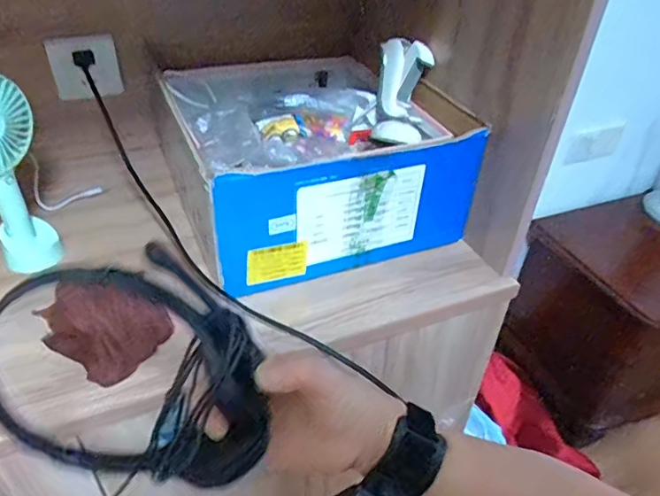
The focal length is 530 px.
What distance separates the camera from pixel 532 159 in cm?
62.2

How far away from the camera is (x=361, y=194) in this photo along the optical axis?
555 millimetres

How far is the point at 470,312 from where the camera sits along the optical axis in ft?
1.967

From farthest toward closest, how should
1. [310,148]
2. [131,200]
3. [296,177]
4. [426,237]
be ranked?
1. [131,200]
2. [426,237]
3. [310,148]
4. [296,177]

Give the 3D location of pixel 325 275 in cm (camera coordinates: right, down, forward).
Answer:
(-0.6, 3.2, 60.4)

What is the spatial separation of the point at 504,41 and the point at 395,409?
39.2 cm

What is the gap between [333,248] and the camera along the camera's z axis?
0.585 metres

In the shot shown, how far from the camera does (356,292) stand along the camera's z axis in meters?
0.600

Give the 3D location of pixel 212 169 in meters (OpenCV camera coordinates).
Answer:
(-0.107, -0.072, 0.482)

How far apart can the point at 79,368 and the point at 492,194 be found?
0.537m

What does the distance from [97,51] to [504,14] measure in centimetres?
51.6

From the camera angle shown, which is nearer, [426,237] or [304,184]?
[304,184]

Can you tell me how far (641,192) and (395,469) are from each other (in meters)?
1.455

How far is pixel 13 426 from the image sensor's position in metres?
0.294

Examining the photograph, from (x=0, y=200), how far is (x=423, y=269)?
0.476 meters

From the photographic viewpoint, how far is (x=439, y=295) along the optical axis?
607 mm

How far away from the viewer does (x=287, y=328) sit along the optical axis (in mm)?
540

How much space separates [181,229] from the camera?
66.3 cm

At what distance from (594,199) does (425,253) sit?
120.0 centimetres

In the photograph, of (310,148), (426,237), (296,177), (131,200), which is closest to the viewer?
(296,177)

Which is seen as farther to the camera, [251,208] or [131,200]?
[131,200]

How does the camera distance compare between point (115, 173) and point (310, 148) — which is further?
point (115, 173)

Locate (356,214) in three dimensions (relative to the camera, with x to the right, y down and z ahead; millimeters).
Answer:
(28, -36, 569)
